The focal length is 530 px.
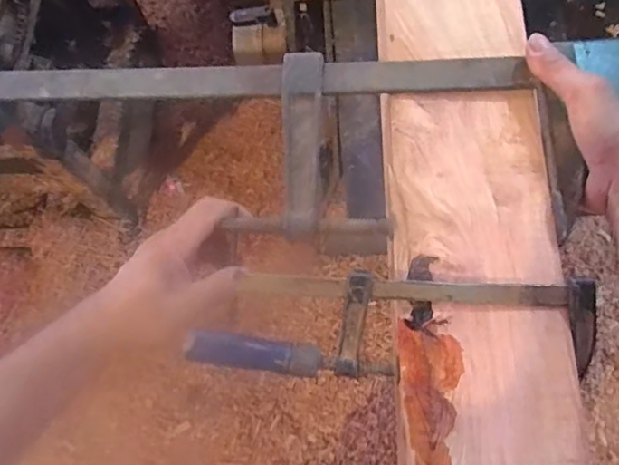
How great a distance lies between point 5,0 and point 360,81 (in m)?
0.737

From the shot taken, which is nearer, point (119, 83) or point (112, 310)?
point (112, 310)

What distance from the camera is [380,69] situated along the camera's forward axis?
1.448 ft

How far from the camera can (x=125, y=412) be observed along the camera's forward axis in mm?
1392

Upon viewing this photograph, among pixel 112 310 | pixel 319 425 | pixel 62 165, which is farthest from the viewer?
pixel 319 425

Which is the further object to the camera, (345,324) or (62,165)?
(62,165)

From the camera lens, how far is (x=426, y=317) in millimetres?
378

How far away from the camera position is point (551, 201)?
393 mm

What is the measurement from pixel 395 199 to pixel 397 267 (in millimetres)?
54

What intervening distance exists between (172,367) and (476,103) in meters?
1.196

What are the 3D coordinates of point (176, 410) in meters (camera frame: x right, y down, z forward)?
(-0.342, 0.460, 1.391)

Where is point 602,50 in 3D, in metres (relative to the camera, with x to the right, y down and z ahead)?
(0.419, -0.260, 0.734)

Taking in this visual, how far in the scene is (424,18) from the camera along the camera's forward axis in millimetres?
456

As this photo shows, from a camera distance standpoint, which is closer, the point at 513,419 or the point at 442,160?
the point at 513,419

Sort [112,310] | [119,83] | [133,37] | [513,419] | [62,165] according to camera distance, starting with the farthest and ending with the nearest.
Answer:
[133,37]
[62,165]
[119,83]
[112,310]
[513,419]

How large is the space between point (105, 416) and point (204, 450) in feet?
0.890

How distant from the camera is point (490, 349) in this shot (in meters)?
0.367

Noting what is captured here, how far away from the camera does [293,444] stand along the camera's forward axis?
51.81 inches

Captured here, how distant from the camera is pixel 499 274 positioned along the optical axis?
1.256 ft

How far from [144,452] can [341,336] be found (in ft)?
3.895

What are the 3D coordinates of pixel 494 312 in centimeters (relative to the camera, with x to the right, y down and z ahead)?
(13.4, 5.7, 37.4)

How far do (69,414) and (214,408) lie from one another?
371 mm

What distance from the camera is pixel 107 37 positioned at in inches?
56.14
